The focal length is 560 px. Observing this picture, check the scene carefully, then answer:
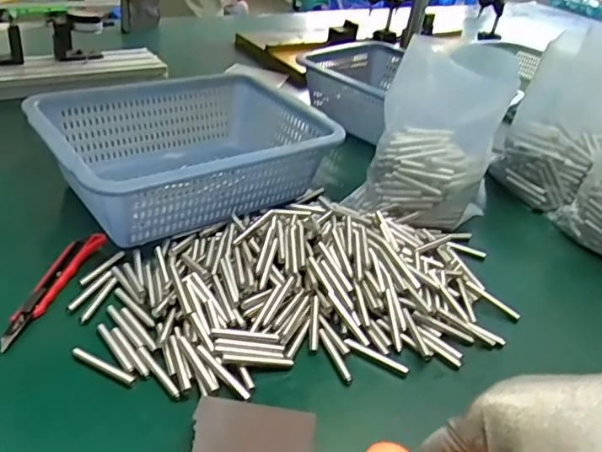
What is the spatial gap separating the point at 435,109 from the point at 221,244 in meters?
0.310

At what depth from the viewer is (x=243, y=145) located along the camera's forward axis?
81.2 centimetres

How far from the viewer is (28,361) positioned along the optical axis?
1.415ft

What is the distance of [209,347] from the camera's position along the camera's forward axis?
1.459 ft

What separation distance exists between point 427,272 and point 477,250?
126 millimetres

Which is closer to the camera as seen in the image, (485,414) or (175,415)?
(485,414)

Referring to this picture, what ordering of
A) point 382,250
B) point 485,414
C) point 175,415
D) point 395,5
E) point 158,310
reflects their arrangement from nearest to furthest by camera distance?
point 485,414, point 175,415, point 158,310, point 382,250, point 395,5

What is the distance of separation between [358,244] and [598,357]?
272 mm

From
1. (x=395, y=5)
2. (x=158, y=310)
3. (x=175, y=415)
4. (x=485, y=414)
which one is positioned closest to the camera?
(x=485, y=414)

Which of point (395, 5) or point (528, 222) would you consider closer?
point (528, 222)

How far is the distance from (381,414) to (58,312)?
0.929ft

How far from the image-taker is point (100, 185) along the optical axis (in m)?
0.494

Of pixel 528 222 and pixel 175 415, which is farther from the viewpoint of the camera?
pixel 528 222

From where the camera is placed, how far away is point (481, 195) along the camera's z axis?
0.792 metres

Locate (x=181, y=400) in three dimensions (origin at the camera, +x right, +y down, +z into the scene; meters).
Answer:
(-0.089, 0.130, 0.415)

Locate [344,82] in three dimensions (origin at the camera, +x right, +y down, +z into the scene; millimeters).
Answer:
(65, -217, 837)

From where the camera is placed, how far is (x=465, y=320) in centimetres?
51.6

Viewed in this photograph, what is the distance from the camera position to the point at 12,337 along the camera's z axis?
44.4 cm

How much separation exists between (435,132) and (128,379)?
0.457 metres

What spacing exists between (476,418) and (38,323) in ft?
1.228

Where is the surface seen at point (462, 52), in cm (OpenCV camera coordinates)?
(19.2, -20.6, 66.2)

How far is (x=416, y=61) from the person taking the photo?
625 millimetres

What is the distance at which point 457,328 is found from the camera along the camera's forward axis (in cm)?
50.7
